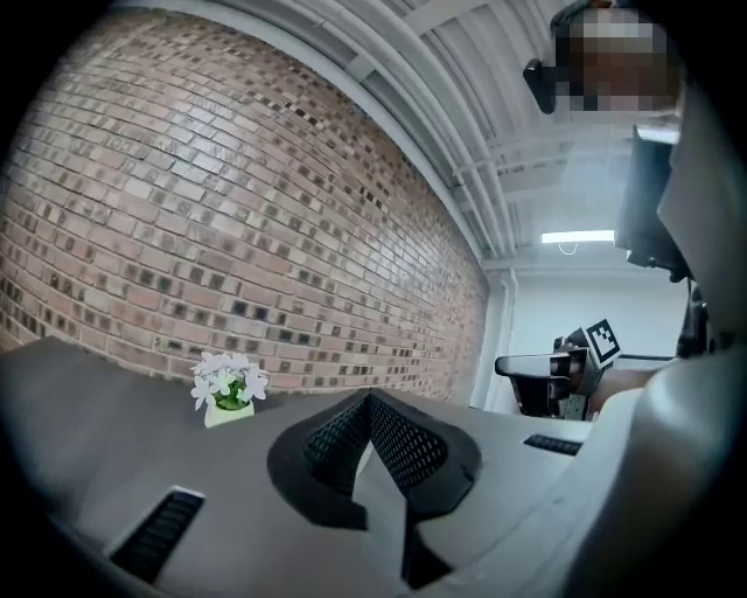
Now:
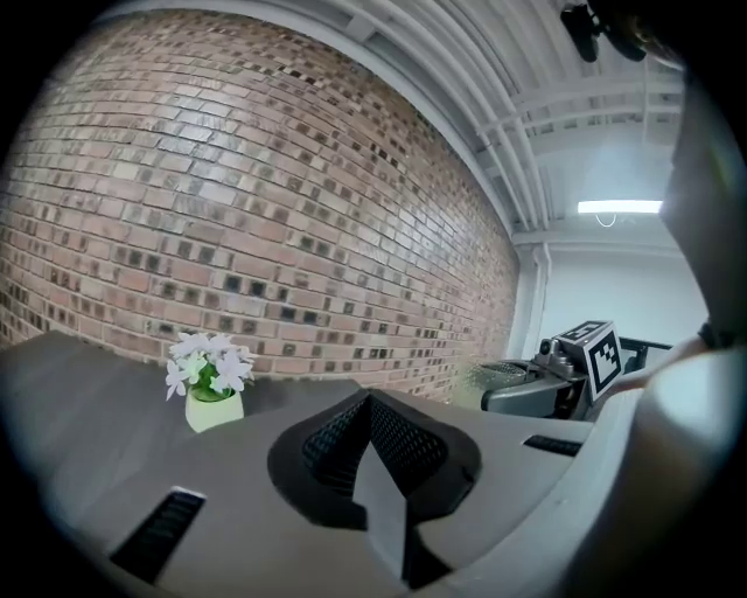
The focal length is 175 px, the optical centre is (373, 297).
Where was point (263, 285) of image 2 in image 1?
[265, 311]
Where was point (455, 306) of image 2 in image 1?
[428, 328]
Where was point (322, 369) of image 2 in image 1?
[312, 384]
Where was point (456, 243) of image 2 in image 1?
[429, 273]
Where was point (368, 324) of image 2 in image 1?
[352, 344]
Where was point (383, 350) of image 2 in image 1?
[364, 368]
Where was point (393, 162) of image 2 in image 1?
[378, 204]
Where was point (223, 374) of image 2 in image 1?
[249, 387]
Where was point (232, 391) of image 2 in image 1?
[247, 401]
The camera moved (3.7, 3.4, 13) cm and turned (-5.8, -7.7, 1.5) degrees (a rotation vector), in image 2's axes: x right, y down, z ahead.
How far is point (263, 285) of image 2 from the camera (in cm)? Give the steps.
Same point in image 1: (265, 311)
Lens distortion: too large to triangulate
Depth by eye: about 49.4 cm
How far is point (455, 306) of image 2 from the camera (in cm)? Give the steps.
Same point in image 1: (428, 328)
Lens distortion: small
Corrected for the turn = (428, 328) rotated by (5.8, 7.7, -1.5) degrees = (455, 309)
Parallax in y = 309 - 306 = 3 px, too small to triangulate
Depth by eye: about 117.2 cm
